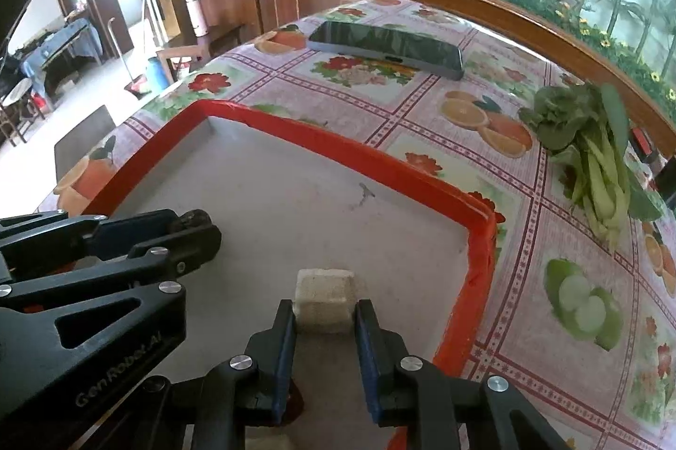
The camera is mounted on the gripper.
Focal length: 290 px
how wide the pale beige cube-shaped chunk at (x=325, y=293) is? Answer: Roughly 24 mm.
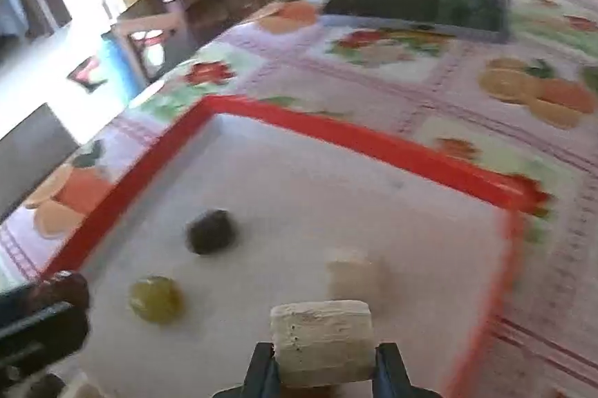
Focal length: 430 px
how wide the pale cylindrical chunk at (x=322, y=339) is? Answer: Roughly 27 mm.
